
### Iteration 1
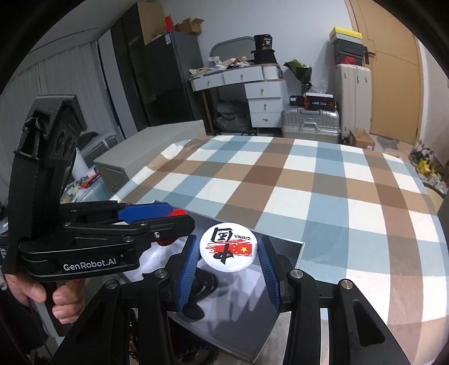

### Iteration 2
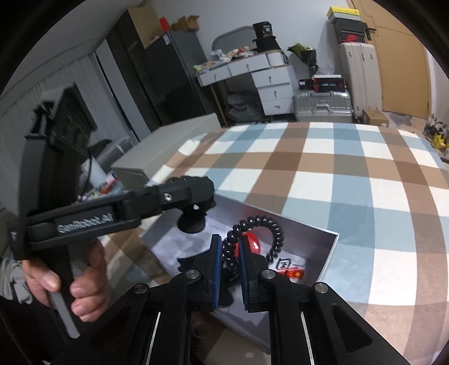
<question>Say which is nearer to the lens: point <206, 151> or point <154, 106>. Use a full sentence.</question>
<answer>Weighing point <206, 151> against point <154, 106> for camera distance, the nearer is point <206, 151>.</answer>
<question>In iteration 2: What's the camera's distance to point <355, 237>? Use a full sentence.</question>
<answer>Measured from the camera, point <355, 237> is 0.155 metres away.</answer>
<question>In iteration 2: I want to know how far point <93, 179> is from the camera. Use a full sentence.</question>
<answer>Measured from the camera, point <93, 179> is 0.948 metres away.</answer>
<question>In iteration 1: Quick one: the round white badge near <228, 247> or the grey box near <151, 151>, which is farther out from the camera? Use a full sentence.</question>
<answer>From the camera's viewpoint, the farther of the grey box near <151, 151> and the round white badge near <228, 247> is the grey box.</answer>
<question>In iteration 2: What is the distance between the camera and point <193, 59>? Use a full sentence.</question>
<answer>Seen from the camera, point <193, 59> lies at a depth of 1.535 metres.</answer>
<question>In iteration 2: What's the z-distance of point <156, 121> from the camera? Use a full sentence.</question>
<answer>Along the camera's viewing axis, point <156, 121> is 2.360 metres out.</answer>
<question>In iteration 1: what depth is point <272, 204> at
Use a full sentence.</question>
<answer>The estimated depth of point <272, 204> from the camera is 0.256 metres.</answer>
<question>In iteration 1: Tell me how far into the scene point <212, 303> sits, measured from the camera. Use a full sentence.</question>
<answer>The z-distance from the camera to point <212, 303> is 0.153 metres.</answer>
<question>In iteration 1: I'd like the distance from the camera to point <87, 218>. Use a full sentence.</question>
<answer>The camera sees point <87, 218> at a depth of 0.117 metres.</answer>
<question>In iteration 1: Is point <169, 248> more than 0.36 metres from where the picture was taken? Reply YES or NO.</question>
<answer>NO</answer>
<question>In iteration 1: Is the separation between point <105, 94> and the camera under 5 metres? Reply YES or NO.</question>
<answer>YES</answer>
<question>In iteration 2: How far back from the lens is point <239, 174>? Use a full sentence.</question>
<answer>The camera's distance to point <239, 174> comes out to 0.323 metres.</answer>
